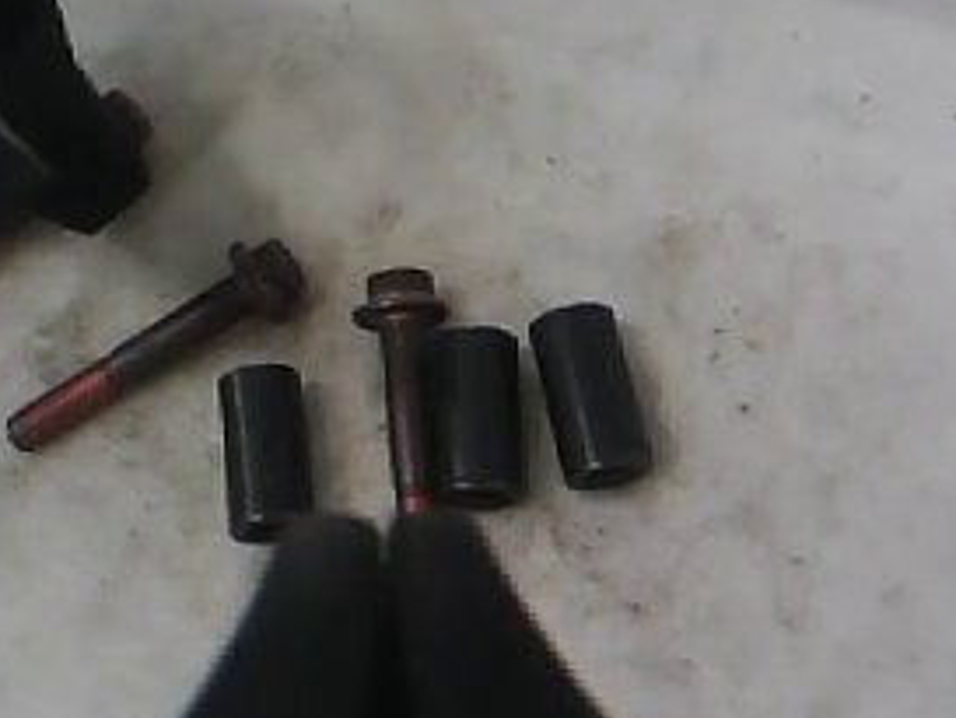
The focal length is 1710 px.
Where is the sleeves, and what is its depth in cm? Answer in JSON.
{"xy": [474, 415], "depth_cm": 34.0}
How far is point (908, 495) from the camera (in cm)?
32.3
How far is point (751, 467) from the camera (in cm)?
33.4
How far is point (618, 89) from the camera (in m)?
0.378
